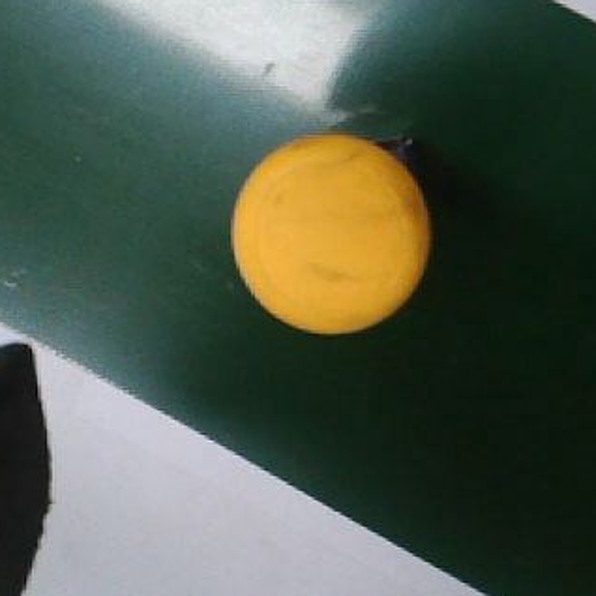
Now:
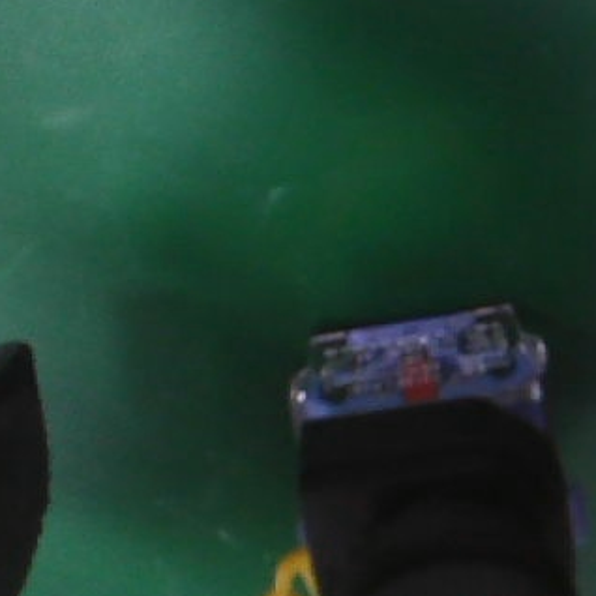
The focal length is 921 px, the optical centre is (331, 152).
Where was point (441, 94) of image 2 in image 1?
[535, 95]
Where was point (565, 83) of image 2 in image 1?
out of view
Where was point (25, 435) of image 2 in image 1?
on the gripper
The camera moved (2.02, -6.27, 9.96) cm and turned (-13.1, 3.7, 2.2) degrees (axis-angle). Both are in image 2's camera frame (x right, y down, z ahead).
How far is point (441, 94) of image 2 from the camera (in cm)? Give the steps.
Match in image 1: (535, 95)
Lens distortion: small
Corrected for the turn = (535, 95) rotated by (13.1, -3.7, -2.2) degrees = (474, -128)
Disparity in y = -128 − 94 = -222 px
Pixels from centre = -128 − 152 = -280 px
Depth = (focal length × move down − pixels from centre × move ahead) ÷ disparity = (921 × (-6.27) − (-280) × 9.96) ÷ (-222) = (-5774.67 − (-2788.8)) ÷ (-222) = -2985.87 ÷ (-222) = 13.4 cm
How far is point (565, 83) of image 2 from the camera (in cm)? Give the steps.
Match in image 1: out of view, so can't triangulate
Depth by eye ≈ 13.2 cm
